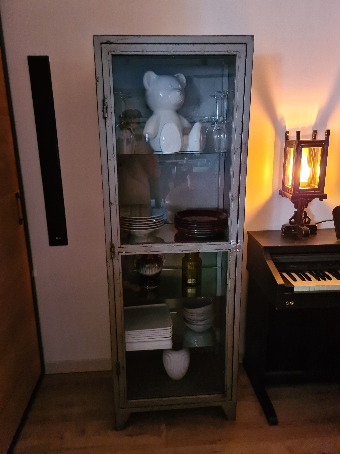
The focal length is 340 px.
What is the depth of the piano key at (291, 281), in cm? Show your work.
Edge pixels: (285, 272), (298, 291)
Actual size: about 10.8 cm
Apparent size = sqrt((298 - 285)^2 + (291 - 272)^2) = 23 px
Distance from the camera = focal length * actual size / apparent size = 340 * 10.8 / 23 = 159.7 cm
